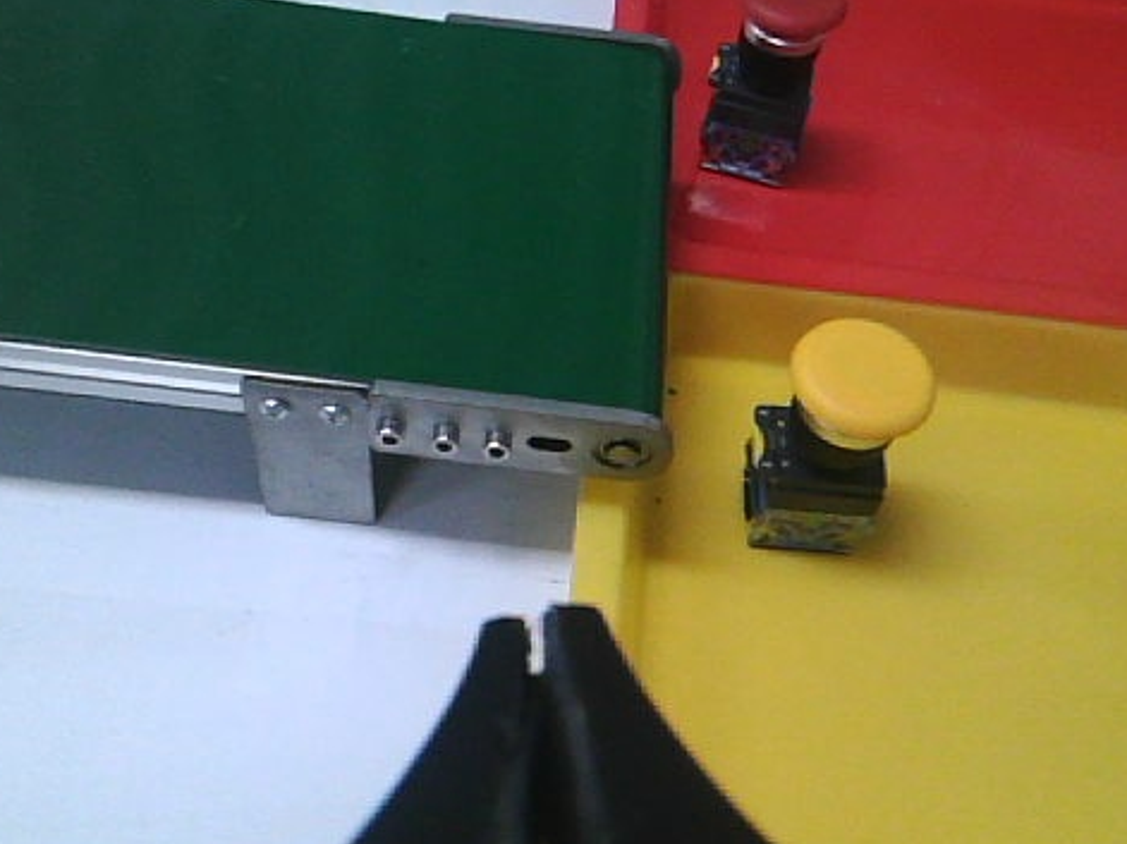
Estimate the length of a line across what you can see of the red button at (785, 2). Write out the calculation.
Actual span ≈ 3.4 cm
Edges: (745, 2), (845, 2)
Apparent span = 845 - 745 = 100 px
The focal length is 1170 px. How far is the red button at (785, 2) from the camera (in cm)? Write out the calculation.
Distance = focal length · actual span / apparent span = 1170 · 3.4 / 100 = 39.8 cm
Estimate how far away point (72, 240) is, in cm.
32.6
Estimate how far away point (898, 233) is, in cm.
44.5
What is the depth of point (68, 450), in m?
0.367
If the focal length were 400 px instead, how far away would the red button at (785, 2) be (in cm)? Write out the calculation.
Distance = focal length · actual span / apparent span = 400 · 3.4 / 100 = 13.6 cm
